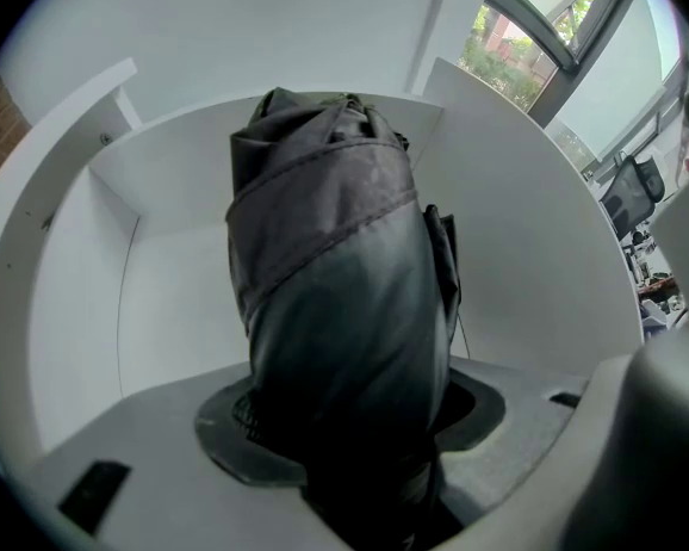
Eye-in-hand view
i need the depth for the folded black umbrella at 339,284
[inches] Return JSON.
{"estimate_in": 2.2}
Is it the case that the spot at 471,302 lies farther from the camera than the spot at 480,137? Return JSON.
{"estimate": true}
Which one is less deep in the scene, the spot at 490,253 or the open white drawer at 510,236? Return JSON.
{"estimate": "open white drawer at 510,236"}
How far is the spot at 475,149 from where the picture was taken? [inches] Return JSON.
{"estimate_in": 12.7}
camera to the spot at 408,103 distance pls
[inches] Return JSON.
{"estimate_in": 12.9}
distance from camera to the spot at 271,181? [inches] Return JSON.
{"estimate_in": 2.1}
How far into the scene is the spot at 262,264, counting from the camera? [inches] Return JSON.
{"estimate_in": 2.4}
